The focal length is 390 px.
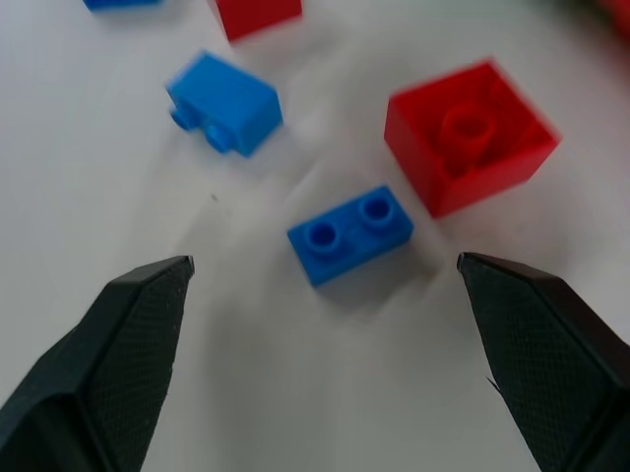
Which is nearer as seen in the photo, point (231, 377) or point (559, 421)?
point (559, 421)

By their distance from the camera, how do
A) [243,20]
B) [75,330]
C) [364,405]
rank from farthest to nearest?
[243,20], [364,405], [75,330]

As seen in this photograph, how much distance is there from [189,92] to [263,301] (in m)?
0.072

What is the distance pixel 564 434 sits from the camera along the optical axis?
0.207 ft

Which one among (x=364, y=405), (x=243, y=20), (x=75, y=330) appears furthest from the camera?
(x=243, y=20)

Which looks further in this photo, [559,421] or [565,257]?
[565,257]

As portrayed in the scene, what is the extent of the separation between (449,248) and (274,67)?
0.100m

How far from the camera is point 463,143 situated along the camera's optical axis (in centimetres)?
10.5

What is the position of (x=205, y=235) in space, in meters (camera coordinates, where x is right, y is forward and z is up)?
(-0.035, 0.130, 0.000)

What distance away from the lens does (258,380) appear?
0.350 feet

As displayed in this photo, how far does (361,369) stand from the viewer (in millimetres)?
106

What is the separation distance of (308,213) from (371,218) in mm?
25

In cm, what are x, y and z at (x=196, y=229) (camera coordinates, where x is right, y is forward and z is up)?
(-3.8, 13.1, 0.2)

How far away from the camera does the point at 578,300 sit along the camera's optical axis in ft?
0.226

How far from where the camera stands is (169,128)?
15.1 centimetres

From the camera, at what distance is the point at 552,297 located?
2.71 inches

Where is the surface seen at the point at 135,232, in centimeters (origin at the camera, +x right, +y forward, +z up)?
(-6.0, 13.3, 0.1)

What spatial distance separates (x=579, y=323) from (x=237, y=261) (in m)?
0.091

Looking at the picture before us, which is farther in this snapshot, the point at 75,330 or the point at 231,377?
the point at 231,377

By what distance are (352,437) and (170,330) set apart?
0.054 m

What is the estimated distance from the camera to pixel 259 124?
0.422 ft

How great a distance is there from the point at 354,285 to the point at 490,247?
0.140ft

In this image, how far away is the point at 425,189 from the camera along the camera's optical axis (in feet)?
0.381
